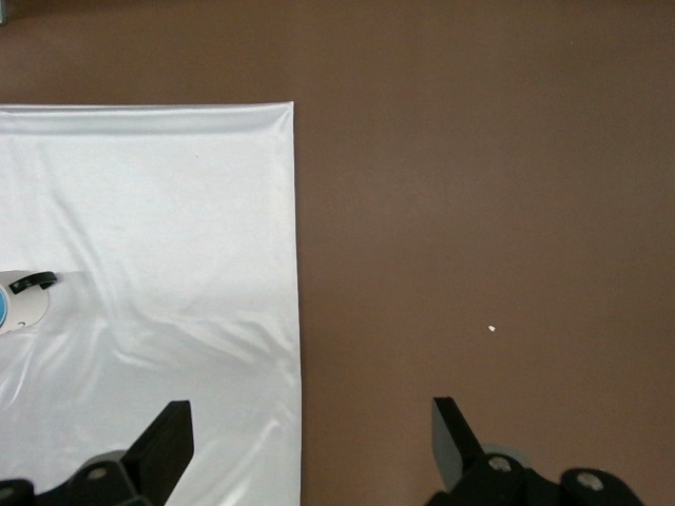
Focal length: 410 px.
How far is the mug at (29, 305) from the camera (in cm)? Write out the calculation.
True size ≈ 8.2 cm
Opposite edges: (29, 271), (29, 326)
Size in the image = 326 - 271 = 55 px
Distance from the camera = focal length * true size / size in the image = 410 * 8.2 / 55 = 61.1 cm
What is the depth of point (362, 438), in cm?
65.0
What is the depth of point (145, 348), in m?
0.632
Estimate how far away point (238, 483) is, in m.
0.648
